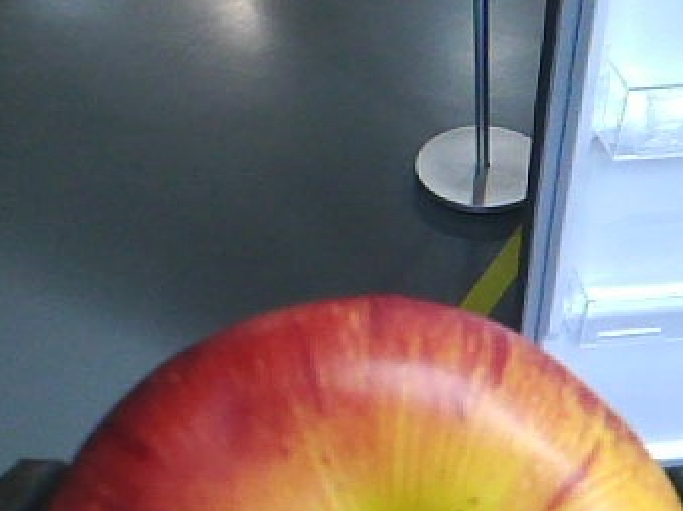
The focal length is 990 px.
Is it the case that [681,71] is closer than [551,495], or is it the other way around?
[551,495]

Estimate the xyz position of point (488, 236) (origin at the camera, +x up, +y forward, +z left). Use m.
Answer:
(0.036, 1.896, -0.281)

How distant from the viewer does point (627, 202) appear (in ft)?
3.505

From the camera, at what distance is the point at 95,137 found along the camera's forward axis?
222.8cm

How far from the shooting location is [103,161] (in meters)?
2.162

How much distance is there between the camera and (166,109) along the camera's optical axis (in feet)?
7.547

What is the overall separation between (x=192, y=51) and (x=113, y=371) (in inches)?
41.48

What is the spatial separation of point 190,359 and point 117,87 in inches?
93.10

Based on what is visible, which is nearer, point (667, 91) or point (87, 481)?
point (87, 481)

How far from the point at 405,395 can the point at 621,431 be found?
0.026 m

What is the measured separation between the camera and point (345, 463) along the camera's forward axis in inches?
3.70

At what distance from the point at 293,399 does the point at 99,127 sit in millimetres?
2250

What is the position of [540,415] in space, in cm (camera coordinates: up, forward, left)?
(-1.6, 9.7, -2.0)

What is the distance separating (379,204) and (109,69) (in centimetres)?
85.3

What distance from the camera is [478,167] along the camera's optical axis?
6.517 ft

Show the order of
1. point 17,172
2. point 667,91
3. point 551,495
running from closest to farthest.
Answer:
1. point 551,495
2. point 667,91
3. point 17,172

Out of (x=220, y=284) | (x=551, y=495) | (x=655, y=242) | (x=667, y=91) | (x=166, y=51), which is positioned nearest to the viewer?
(x=551, y=495)

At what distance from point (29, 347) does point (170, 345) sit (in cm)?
25.0

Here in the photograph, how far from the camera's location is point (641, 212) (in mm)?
1082

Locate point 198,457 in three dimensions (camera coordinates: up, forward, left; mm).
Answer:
(-19, 94, 14)

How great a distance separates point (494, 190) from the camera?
1.949 m

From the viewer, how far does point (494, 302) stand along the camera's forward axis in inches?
69.05

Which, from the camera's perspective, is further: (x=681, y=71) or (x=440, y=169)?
(x=440, y=169)
